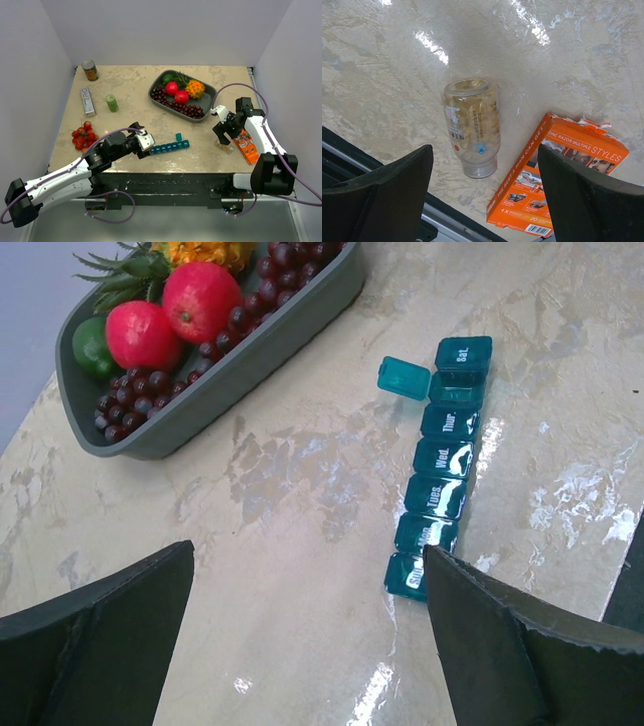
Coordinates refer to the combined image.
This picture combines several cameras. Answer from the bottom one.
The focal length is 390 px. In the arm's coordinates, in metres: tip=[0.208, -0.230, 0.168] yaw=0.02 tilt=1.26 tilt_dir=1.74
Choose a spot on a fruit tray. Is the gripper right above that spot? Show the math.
Fruit tray: pixel (263, 367)
Spot straight below the gripper: (396, 592)
Error right in the picture ≈ -0.113 m
Error up in the picture ≈ 0.213 m
Picture right, in the arm's axes = (cos(yaw), sin(yaw)) = (cos(0.02), sin(0.02)) = (1.000, 0.020)
Picture up, in the arm's axes = (-sin(yaw), cos(yaw)) = (-0.020, 1.000)
Move = error right × picture right + error up × picture up = -0.113 × (1.000, 0.020) + 0.213 × (-0.020, 1.000) = (-0.117, 0.211) m
New position = tip + move = (0.208, -0.230) + (-0.117, 0.211) = (0.091, -0.019) m
Distance to move = √((-0.117)² + 0.211²) = 0.241 m
Lined up (within 0.02 m)? 0.241 ≥ 0.02, so no
